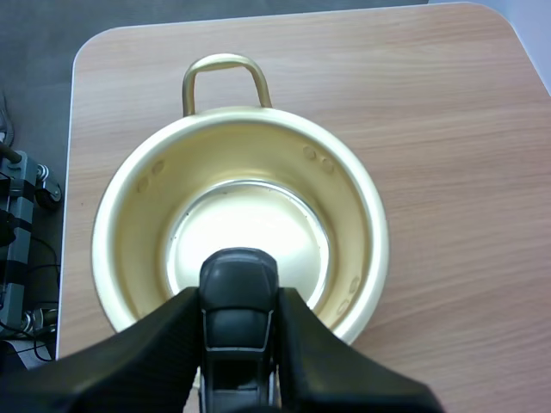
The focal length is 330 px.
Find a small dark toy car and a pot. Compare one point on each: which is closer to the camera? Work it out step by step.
Small dark toy car: pixel (238, 320), depth ≈ 10.5 cm
Pot: pixel (116, 185), depth ≈ 19.1 cm
Depths: 10.5 < 19.1
Closer to the camera: small dark toy car
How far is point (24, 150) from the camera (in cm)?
107.2
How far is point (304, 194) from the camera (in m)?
0.25
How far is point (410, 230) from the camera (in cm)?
26.6
